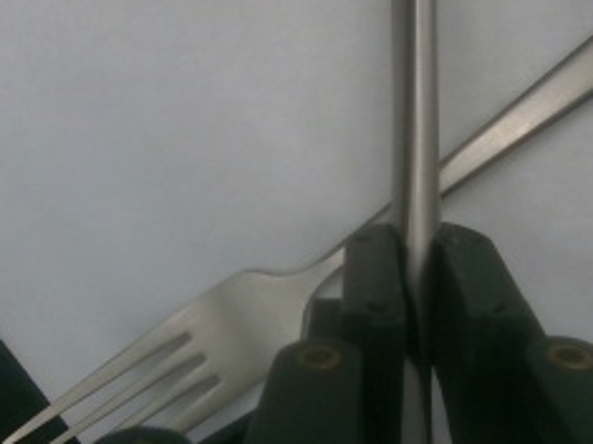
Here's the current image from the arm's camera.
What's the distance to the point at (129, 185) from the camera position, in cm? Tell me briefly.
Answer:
The point at (129, 185) sits about 13.6 cm away.
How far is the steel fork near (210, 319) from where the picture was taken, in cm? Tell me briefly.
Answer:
It's about 13.0 cm away.
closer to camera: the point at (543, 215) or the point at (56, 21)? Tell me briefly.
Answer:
The point at (543, 215) is closest.
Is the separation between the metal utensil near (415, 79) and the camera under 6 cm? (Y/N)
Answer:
N
